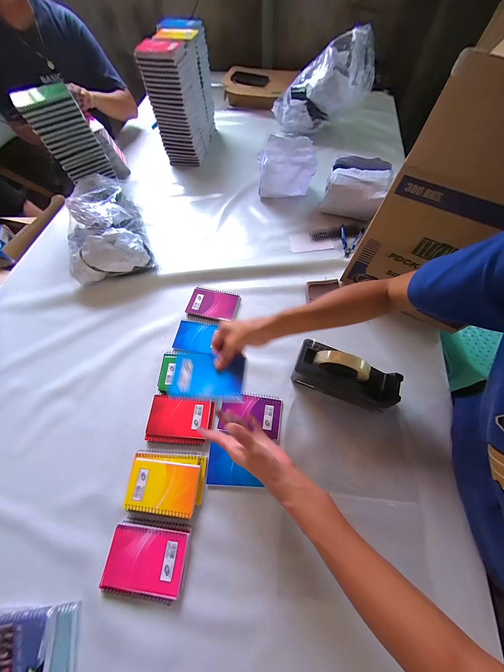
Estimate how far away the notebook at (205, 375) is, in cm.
38.3
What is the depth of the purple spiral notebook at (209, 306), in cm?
59.0
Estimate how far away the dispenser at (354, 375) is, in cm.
44.1
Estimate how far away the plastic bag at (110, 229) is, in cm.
63.7
